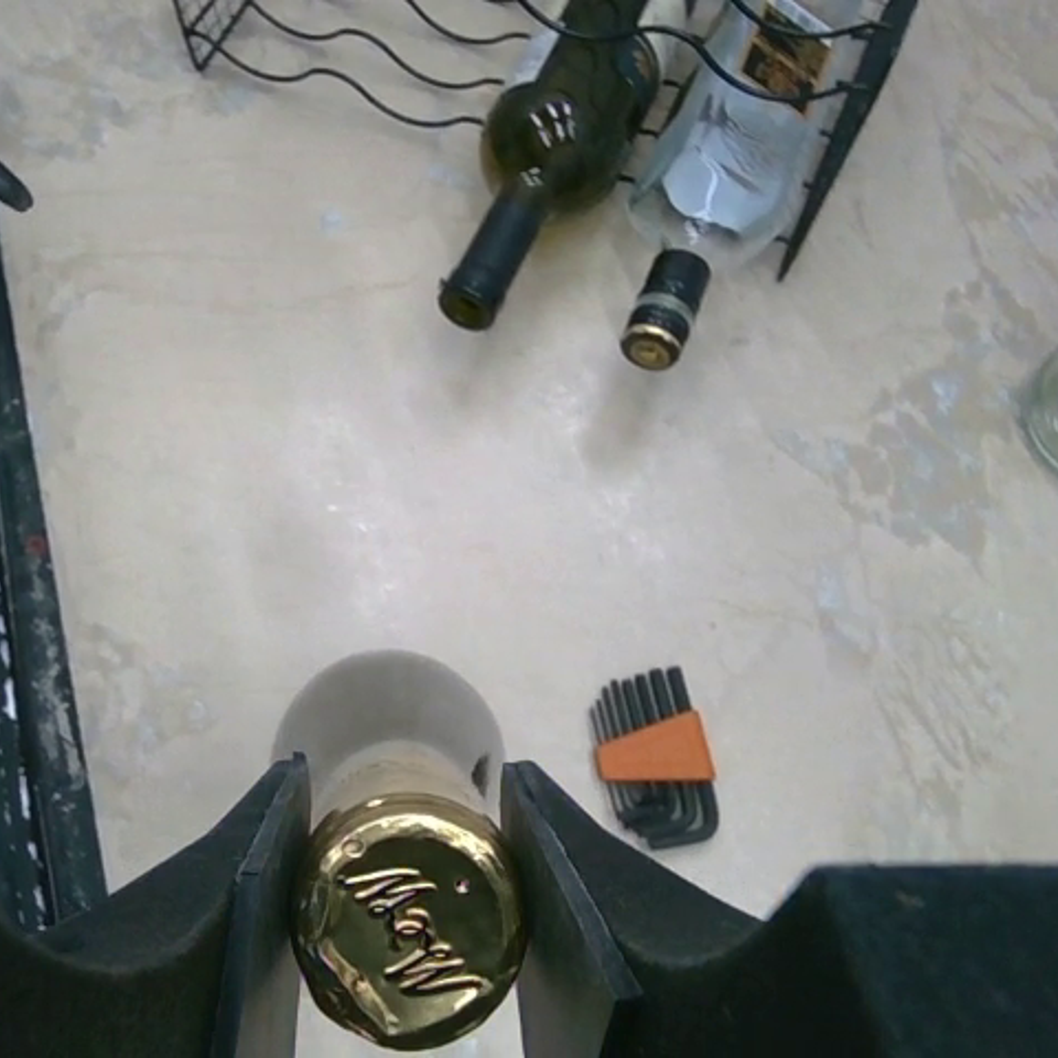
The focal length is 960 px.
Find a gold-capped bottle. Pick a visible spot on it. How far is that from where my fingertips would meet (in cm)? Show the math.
Where the fingertips would meet: pixel (409, 777), depth ~ 14.6 cm
Gold-capped bottle: pixel (404, 902), depth ~ 11.1 cm
Ahead = object depth - fingertip depth = 11.1 - 14.6 = -3.5 cm
Right of the fingertips ~ 0.0 cm
Down from the fingertips ~ 0.6 cm
Total distance = sqrt(ahead**2 + right**2 + down**2) = sqrt((-3.5)**2 + 0.0**2 + 0.6**2) = 3.6 cm
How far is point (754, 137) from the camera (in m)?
0.454
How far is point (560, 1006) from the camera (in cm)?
8.5
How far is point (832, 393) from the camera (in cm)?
49.8
